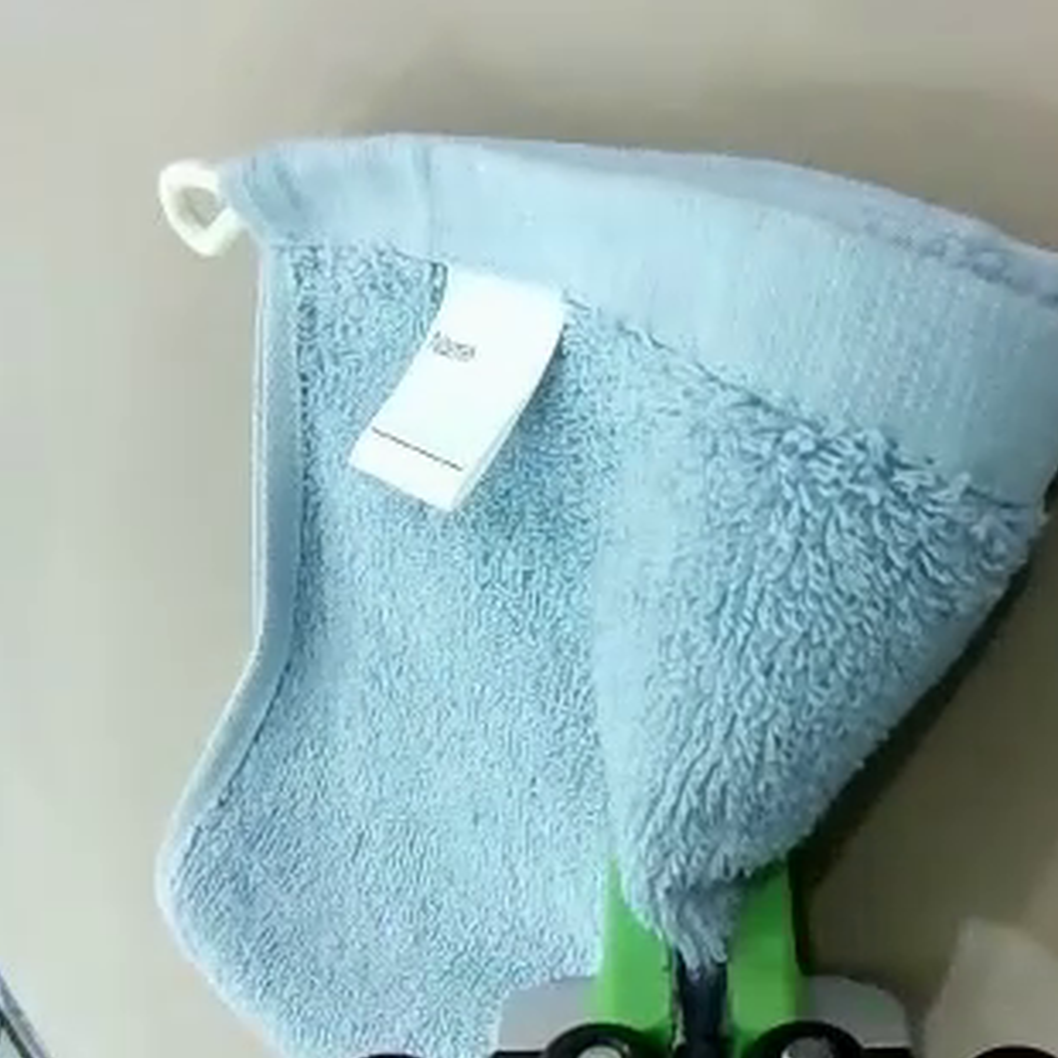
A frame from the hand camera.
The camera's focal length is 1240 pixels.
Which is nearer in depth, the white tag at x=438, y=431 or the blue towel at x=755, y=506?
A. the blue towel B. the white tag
A.
